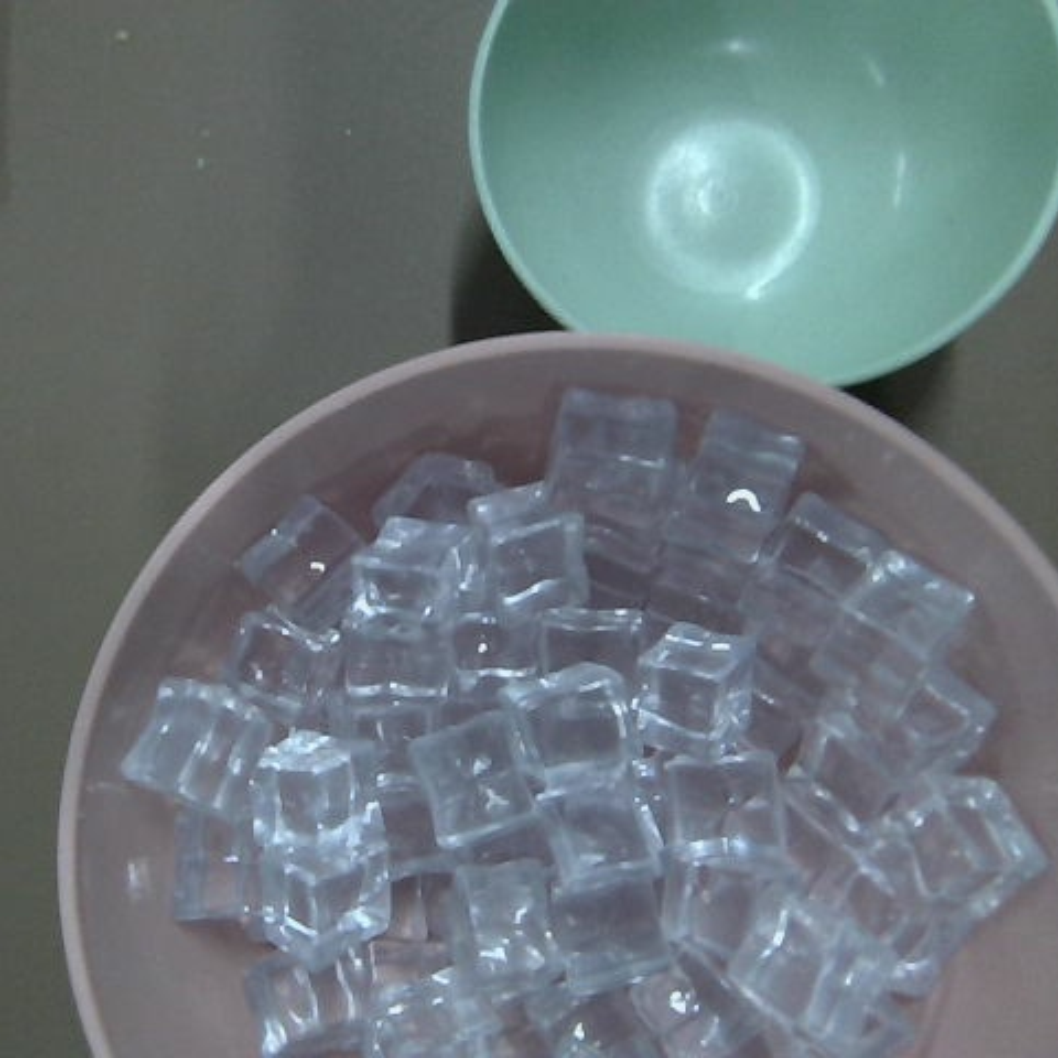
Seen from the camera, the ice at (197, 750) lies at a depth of 230mm.
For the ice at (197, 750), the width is 26mm.
